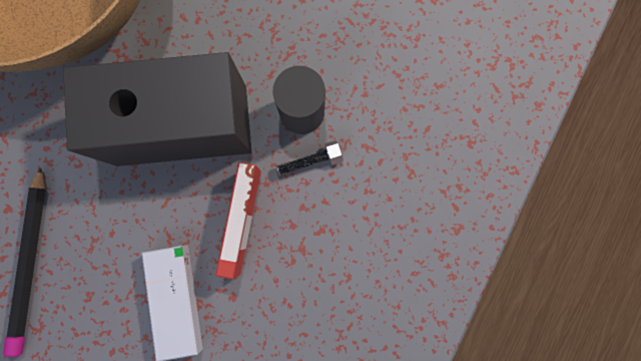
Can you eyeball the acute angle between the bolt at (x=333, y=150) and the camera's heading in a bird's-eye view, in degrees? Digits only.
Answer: 71
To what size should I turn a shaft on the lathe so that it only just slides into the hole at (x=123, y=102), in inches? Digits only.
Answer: 0.6
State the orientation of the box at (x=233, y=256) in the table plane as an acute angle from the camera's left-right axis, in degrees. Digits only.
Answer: 80
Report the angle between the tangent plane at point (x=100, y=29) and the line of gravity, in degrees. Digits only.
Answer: 9
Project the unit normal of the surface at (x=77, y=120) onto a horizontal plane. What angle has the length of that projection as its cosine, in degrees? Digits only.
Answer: 90
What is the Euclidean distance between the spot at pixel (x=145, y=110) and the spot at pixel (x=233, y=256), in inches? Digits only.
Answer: 3.6
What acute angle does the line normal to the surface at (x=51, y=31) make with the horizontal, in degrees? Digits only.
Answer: 90
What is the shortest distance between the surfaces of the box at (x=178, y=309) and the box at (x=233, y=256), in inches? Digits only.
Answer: 0.8
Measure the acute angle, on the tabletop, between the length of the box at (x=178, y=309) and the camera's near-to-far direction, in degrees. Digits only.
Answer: 11
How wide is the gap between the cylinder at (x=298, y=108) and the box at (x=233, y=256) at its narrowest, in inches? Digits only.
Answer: 1.2
